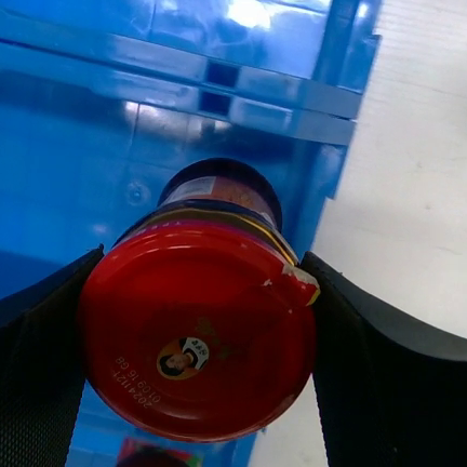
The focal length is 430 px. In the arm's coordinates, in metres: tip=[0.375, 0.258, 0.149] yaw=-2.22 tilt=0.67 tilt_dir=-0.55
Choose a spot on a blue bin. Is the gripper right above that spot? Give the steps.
Blue bin: pixel (24, 148)
Going straight down, the gripper lands at: (202, 261)
Error right in the picture: about -0.134 m
Error up in the picture: about 0.030 m
Picture right, in the arm's axes = (cos(yaw), sin(yaw)) = (cos(-2.22), sin(-2.22)) = (-0.605, -0.797)
Picture up, in the arm's axes = (-sin(yaw), cos(yaw)) = (0.797, -0.605)
Move = error right * picture right + error up * picture up = -0.134 * (-0.605, -0.797) + 0.030 * (0.797, -0.605) = (0.105, 0.089) m
New position = tip + move = (0.375, 0.258) + (0.105, 0.089) = (0.480, 0.347) m
Distance to move = sqrt(0.105^2 + 0.089^2) = 0.138 m
Lined up (within 0.02 m)? 0.138 >= 0.02, so no
